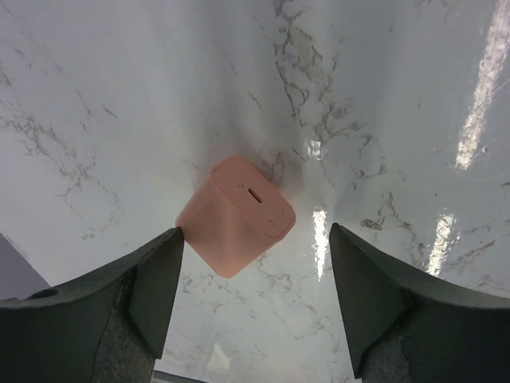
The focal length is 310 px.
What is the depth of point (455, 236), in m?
0.144
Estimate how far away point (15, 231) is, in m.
0.251
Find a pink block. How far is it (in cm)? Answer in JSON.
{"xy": [236, 215], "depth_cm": 12.9}
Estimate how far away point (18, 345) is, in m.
0.052
